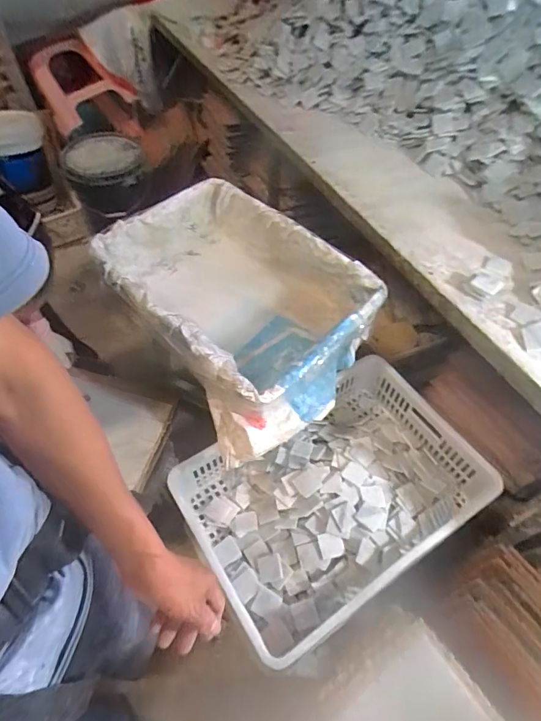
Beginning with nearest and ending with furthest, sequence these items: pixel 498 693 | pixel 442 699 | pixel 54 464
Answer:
pixel 54 464, pixel 442 699, pixel 498 693

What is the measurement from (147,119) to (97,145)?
254 mm

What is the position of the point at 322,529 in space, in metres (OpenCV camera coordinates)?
(0.104, 0.339, 0.879)

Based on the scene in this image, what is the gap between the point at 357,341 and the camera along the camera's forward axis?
0.939 metres

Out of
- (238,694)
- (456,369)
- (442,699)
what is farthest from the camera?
(456,369)

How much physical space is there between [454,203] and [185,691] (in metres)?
1.231

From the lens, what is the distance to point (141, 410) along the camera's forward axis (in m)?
0.962

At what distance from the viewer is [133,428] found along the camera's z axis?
3.059 feet

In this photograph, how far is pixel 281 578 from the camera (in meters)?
0.851

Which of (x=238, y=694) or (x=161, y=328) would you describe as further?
(x=238, y=694)

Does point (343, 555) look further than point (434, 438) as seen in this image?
No

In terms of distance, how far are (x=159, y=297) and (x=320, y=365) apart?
1.574 feet

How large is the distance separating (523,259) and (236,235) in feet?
2.106

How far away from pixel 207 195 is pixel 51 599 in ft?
3.092

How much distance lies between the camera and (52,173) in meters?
1.542

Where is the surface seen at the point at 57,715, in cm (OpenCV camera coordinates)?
(-18.2, 30.4, 37.4)

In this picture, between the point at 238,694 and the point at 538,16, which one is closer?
the point at 538,16

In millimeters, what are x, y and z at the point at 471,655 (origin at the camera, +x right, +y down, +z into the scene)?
(380, 558, 827)

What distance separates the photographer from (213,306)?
3.604 ft

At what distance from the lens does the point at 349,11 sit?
2.315ft

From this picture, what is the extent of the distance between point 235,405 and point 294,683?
654 millimetres

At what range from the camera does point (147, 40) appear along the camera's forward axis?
160.3 cm

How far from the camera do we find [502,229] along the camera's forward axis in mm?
907
